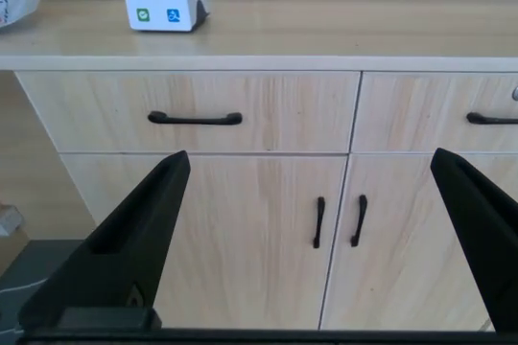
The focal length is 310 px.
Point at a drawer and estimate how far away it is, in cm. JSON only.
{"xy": [94, 105], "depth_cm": 42.1}
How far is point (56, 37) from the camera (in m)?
0.437
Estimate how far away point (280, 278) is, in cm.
71.2
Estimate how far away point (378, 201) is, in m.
0.559
